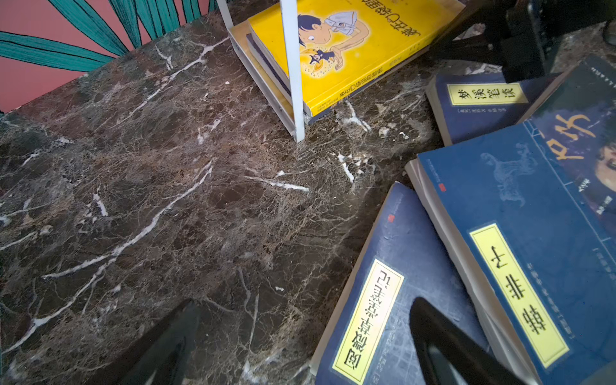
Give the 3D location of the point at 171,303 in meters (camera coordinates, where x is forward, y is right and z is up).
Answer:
(0.233, -0.140, -0.119)

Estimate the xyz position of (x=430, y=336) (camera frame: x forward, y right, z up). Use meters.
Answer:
(0.080, 0.048, -0.052)

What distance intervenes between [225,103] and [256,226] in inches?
7.23

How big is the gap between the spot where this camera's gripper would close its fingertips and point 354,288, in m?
0.118

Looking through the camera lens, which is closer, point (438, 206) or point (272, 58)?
point (438, 206)

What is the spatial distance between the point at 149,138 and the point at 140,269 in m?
0.172

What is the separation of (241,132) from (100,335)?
264 mm

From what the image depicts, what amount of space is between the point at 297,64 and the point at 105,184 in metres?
0.299

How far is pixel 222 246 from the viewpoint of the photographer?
0.250 m

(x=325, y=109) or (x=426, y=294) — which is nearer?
(x=426, y=294)

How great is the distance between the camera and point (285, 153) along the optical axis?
0.285 meters

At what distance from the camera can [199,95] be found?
0.334 metres

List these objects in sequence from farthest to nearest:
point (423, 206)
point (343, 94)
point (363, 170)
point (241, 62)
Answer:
1. point (241, 62)
2. point (363, 170)
3. point (343, 94)
4. point (423, 206)

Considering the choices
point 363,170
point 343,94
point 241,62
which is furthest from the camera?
point 241,62

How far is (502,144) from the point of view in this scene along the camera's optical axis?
0.692 feet

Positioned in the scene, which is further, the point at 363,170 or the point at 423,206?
the point at 363,170

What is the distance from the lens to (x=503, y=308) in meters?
0.164

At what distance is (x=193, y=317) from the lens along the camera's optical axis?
94 millimetres

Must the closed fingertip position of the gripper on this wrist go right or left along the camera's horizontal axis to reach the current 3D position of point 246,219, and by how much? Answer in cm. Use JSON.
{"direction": "left", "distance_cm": 6.5}

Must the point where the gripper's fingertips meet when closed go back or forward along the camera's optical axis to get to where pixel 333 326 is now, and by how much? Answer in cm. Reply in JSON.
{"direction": "forward", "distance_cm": 9.5}

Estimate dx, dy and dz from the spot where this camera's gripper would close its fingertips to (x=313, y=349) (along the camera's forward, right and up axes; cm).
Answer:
(11.4, 1.2, -9.7)

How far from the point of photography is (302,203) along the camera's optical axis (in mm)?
260

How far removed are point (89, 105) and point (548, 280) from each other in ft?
1.965

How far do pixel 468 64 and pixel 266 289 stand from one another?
394mm

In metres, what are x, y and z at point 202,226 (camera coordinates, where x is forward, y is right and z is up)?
(0.261, -0.119, -0.046)

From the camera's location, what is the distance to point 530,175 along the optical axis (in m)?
0.201

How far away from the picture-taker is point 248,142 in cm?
29.7
